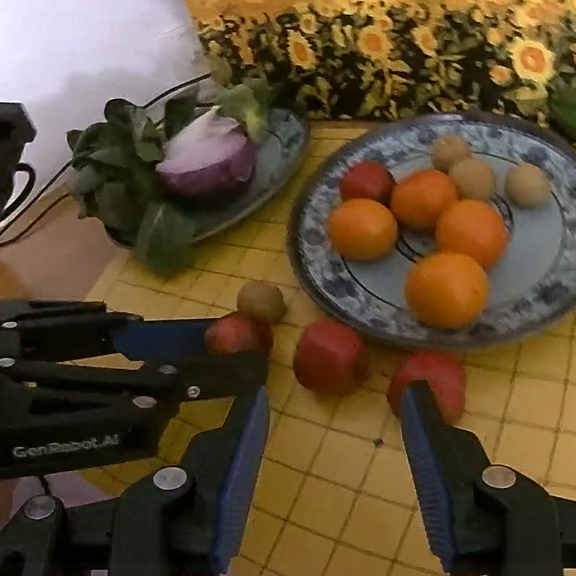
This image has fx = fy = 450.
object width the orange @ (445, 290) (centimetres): 3.4
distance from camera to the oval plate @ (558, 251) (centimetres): 20.2
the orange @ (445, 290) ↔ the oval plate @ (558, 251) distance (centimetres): 7.4
